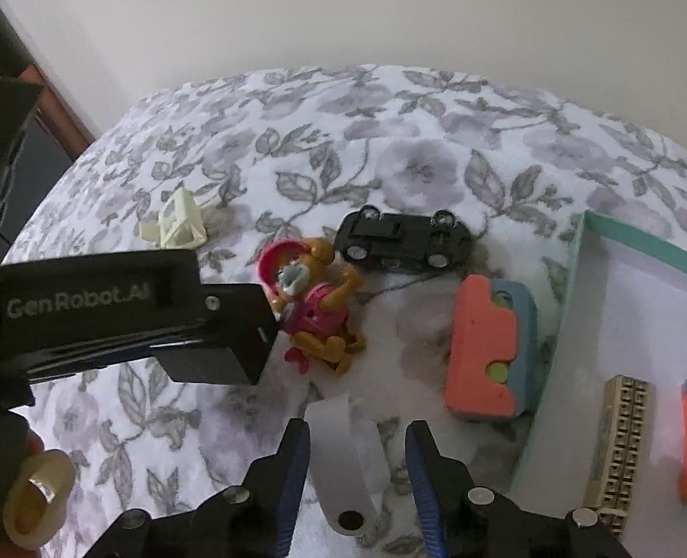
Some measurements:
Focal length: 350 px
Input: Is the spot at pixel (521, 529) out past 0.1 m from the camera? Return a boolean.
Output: False
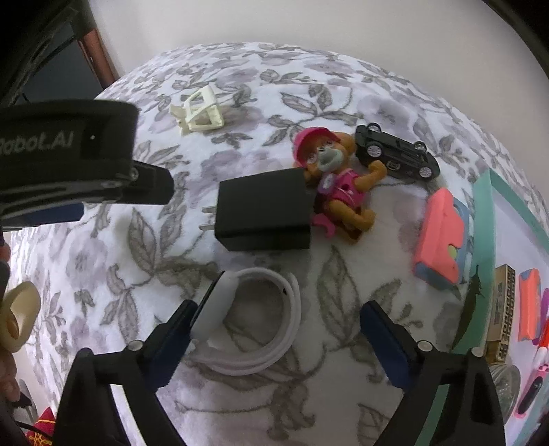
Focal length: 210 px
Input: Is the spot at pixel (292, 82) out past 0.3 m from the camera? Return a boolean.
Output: False
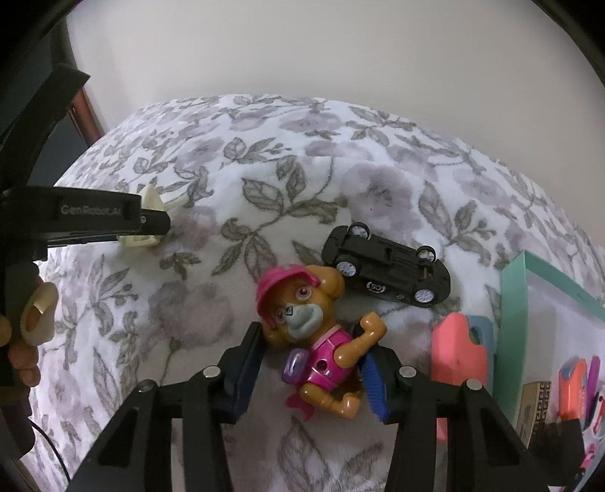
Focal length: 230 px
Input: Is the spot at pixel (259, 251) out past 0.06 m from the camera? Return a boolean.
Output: True
